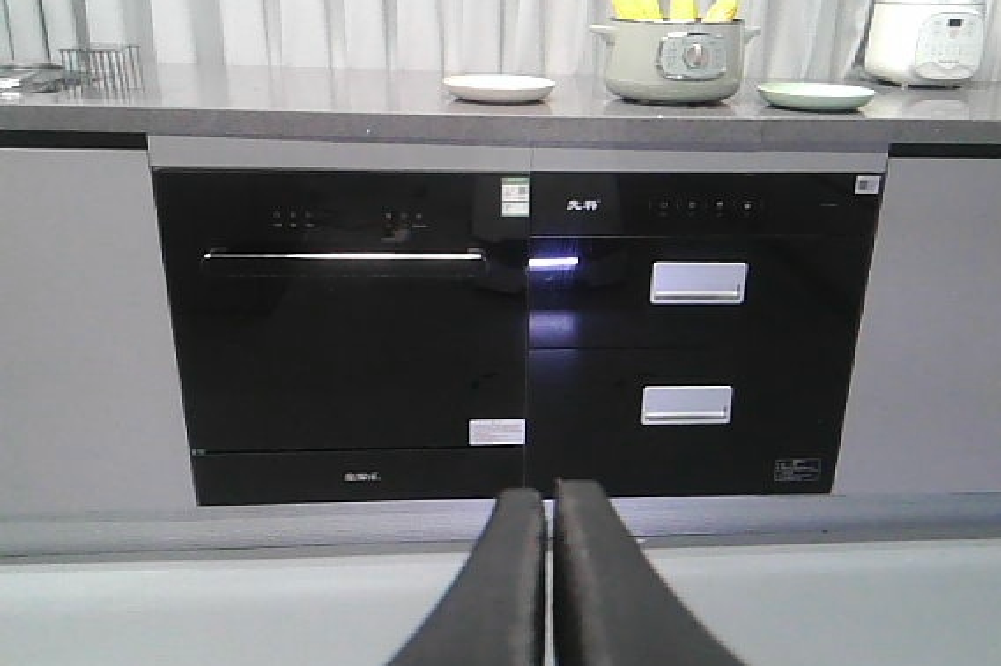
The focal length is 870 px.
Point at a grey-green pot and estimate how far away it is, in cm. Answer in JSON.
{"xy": [672, 62], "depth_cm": 143.0}
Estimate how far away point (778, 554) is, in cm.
167.2
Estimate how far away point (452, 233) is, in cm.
142.6
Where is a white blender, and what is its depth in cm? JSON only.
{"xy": [926, 27], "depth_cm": 176.9}
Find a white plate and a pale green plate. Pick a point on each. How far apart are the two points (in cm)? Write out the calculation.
White plate: at (499, 88), depth ≈ 144.2 cm
Pale green plate: at (815, 96), depth ≈ 143.5 cm
Difference in the image plane ≈ 51.4 cm
Depth difference = 144.2 − 143.5 = 0.7 cm
Straight-line distance = √(difference in the image plane² + depth difference²) = √(51.4² + 0.7²) = 51.4 cm
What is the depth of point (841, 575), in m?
1.617
